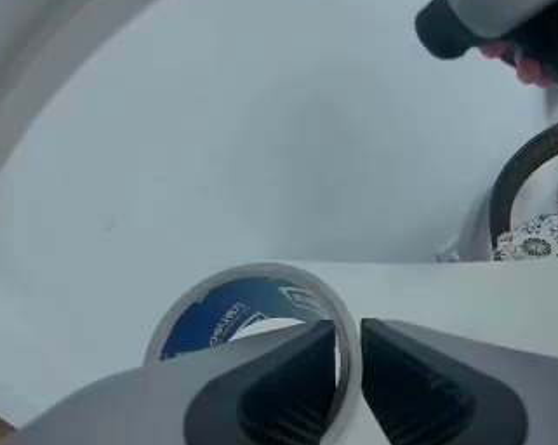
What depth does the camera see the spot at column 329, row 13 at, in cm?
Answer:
Around 43.0 cm.
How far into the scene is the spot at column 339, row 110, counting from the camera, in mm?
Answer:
Around 519 mm.
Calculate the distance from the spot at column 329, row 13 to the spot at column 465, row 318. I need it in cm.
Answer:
Around 58.4 cm.
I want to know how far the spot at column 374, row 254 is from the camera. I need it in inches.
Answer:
Around 27.0 in.
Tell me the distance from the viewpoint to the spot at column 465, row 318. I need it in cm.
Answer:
Around 24.1 cm.
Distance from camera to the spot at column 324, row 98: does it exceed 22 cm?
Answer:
Yes.
